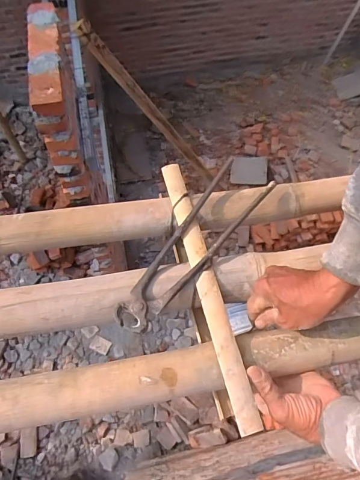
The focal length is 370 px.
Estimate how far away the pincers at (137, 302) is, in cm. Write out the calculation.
Opposite edges: (268, 184), (143, 331)
Real size ~ 27.0 cm
Size in the image = sqrt((268 - 143)**2 + (331 - 184)**2) = 193 px
Depth = focal length * real size / size in the image = 370 * 27.0 / 193 = 51.8 cm
